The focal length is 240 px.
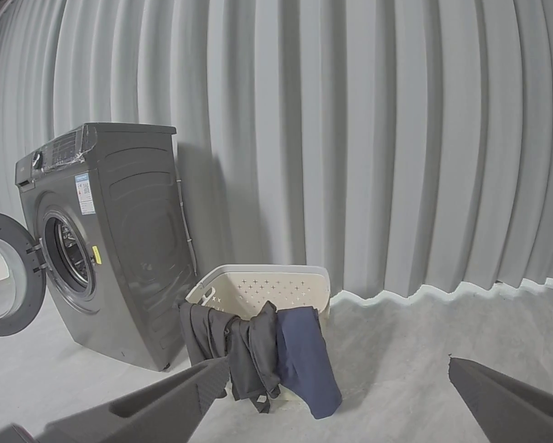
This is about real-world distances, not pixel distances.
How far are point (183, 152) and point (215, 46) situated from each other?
0.48 m

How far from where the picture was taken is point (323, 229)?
1.00m

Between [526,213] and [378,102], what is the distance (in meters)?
0.90

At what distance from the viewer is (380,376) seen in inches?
25.17

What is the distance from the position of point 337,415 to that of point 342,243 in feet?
2.34

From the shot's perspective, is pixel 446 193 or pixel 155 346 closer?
pixel 155 346

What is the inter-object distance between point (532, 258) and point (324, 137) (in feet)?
4.21

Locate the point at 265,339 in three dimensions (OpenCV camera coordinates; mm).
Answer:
(-31, 247, 474)

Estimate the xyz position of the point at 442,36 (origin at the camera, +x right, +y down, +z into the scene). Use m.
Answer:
(0.609, -0.777, 0.662)

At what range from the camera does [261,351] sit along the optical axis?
48.1 centimetres

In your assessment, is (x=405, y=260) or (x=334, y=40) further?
(x=405, y=260)

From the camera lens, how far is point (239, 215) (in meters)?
1.10

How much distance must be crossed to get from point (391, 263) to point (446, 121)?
700 mm

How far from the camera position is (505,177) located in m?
0.73

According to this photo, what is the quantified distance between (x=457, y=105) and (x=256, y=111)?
2.818 feet

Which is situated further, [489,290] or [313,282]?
[489,290]

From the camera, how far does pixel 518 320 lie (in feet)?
2.17

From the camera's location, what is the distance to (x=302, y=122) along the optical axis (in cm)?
96.9

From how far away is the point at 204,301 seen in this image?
0.71 meters

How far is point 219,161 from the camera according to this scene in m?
1.07

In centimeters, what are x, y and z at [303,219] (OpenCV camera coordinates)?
(12.4, -0.8, 108.3)
